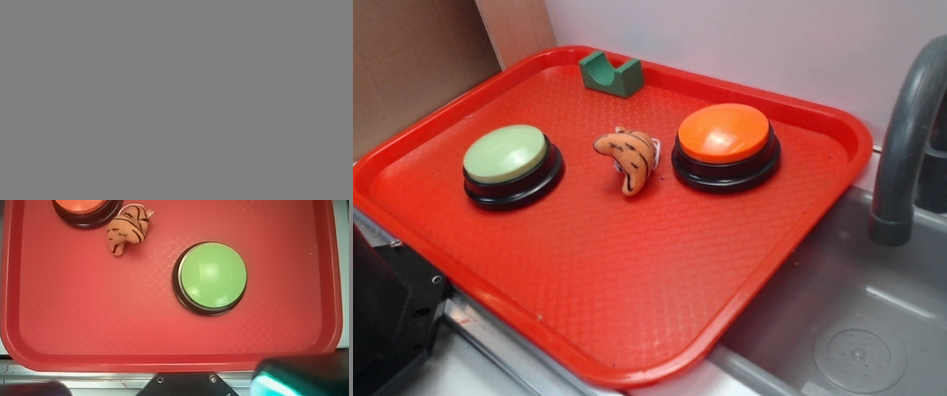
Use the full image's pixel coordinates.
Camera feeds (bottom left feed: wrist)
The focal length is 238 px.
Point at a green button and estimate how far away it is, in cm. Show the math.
Position in the image: (211, 275)
Opposite edges: (185, 254), (240, 295)
Span in pixels = sqrt((240 - 185)^2 + (295 - 254)^2) = 69 px
True span ≈ 7.3 cm
Depth = focal length * true span / span in pixels = 238 * 7.3 / 69 = 25.2 cm
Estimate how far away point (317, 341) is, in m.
0.281
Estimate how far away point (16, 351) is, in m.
0.263
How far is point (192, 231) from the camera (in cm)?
28.6
